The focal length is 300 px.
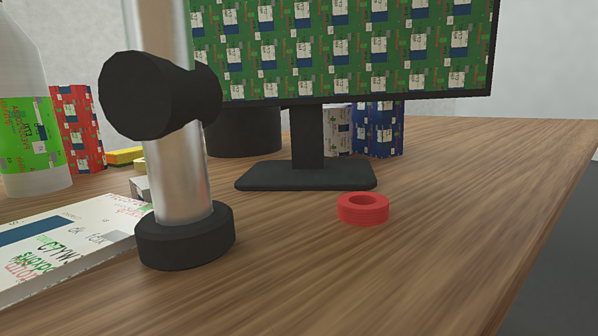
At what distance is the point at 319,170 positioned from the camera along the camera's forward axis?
507 mm

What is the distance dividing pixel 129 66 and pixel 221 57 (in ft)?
0.937

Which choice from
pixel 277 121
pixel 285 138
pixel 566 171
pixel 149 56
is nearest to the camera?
pixel 149 56

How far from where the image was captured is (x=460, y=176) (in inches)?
18.35

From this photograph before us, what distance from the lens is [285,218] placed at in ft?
1.131

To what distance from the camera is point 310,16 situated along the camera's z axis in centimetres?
44.7

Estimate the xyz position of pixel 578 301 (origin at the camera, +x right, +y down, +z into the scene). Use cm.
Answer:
(96.7, 46.0, 102.8)

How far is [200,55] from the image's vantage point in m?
0.484

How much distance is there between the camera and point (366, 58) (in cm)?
45.2

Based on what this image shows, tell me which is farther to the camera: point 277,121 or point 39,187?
point 277,121

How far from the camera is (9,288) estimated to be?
0.216m

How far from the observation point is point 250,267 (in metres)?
0.250

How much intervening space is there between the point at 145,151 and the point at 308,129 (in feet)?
0.973

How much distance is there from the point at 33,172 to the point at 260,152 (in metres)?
0.406

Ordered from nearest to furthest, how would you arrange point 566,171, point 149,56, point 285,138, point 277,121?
point 149,56
point 566,171
point 277,121
point 285,138

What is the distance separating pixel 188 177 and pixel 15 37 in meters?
0.435

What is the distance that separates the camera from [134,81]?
216mm

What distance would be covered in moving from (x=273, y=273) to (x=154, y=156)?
13.5cm

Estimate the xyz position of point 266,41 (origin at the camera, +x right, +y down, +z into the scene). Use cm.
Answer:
(-5.1, -19.7, 46.5)

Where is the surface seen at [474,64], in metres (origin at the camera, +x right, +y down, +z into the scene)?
(0.256, -0.151, 0.434)

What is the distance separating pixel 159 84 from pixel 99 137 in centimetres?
52.9

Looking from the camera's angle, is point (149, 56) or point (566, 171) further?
point (566, 171)
